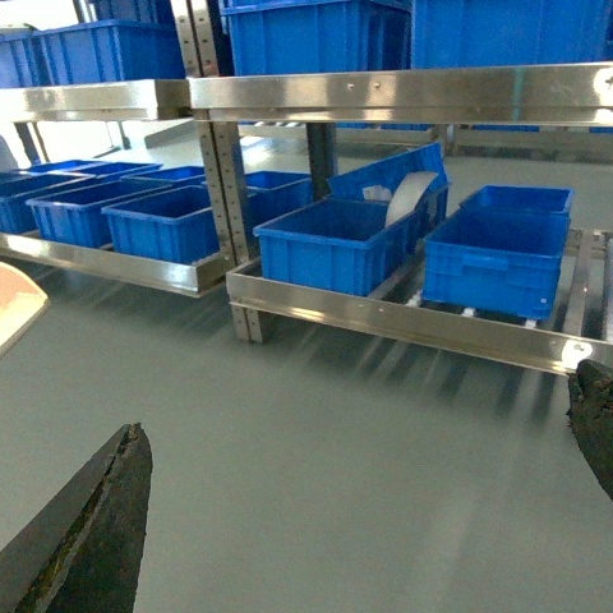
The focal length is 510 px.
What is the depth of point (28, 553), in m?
0.067
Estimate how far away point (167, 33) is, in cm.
148.3
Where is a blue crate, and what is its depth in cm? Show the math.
Location: (492, 261)
Opposite edges: (426, 244), (560, 269)
Span in pixels = sqrt((560 - 426)^2 + (269 - 244)^2) = 136 px
Physical span ≈ 31.9 cm
Distance from the camera = focal length * physical span / span in pixels = 510 * 31.9 / 136 = 119.6 cm
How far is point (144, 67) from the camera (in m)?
1.441
